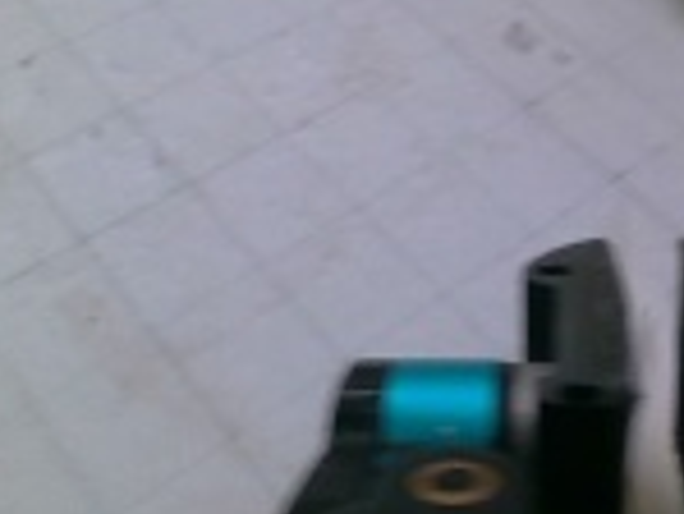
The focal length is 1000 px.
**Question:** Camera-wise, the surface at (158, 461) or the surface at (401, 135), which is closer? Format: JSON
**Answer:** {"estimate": "surface at (158, 461)"}

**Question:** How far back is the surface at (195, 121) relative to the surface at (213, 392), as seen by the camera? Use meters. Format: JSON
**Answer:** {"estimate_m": 0.036}

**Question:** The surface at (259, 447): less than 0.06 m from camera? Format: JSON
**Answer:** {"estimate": false}

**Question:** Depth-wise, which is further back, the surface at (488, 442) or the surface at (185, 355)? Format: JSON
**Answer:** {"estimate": "surface at (185, 355)"}

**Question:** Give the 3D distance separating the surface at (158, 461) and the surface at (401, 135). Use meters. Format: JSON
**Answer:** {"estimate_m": 0.073}

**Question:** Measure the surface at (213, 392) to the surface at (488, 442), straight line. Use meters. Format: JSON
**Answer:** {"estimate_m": 0.083}

